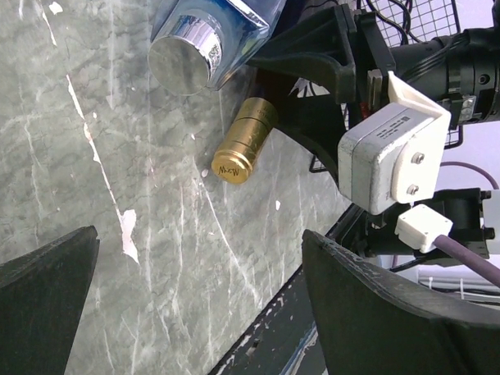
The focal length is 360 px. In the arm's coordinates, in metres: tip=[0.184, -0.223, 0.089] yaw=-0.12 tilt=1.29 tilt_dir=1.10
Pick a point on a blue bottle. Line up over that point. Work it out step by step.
Blue bottle: pixel (212, 29)
Where the gripper would land: (96, 246)
Offset right in the picture: about 0.010 m
Offset up in the picture: about 0.109 m
Picture right, in the arm's axes = (cos(yaw), sin(yaw)) = (cos(-0.12), sin(-0.12)) = (0.993, -0.120)
Picture up, in the arm's axes = (-sin(yaw), cos(yaw)) = (0.120, 0.993)
Move = offset right * picture right + offset up * picture up = 0.010 * (0.993, -0.120) + 0.109 * (0.120, 0.993) = (0.023, 0.107) m
New position = tip + move = (0.184, -0.223) + (0.023, 0.107) = (0.207, -0.116) m
Length of the move = sqrt(0.023^2 + 0.107^2) = 0.109 m
Lined up before the move (within 0.02 m)? 0.109 >= 0.02, so no
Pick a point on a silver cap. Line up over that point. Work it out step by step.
Silver cap: pixel (186, 49)
Where the gripper would land: (96, 246)
Offset right in the picture: about -0.001 m
Offset up in the picture: about 0.094 m
Picture right, in the arm's axes = (cos(yaw), sin(yaw)) = (cos(-0.12), sin(-0.12)) = (0.993, -0.120)
Picture up, in the arm's axes = (-sin(yaw), cos(yaw)) = (0.120, 0.993)
Move = offset right * picture right + offset up * picture up = -0.001 * (0.993, -0.120) + 0.094 * (0.120, 0.993) = (0.010, 0.093) m
New position = tip + move = (0.184, -0.223) + (0.010, 0.093) = (0.194, -0.130) m
Length of the move = sqrt(0.010^2 + 0.093^2) = 0.094 m
Lined up before the move (within 0.02 m)? 0.094 >= 0.02, so no
